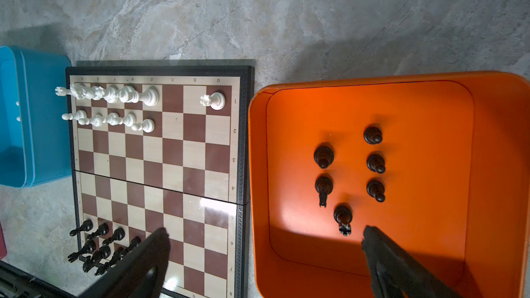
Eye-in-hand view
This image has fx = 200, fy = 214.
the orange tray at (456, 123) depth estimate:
17 centimetres
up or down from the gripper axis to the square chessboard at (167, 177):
down
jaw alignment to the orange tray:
right 17 centimetres, up 1 centimetre
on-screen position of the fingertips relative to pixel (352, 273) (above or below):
above
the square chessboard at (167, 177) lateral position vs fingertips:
left 12 centimetres
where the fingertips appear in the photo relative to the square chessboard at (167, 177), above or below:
below
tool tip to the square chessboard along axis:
14 centimetres
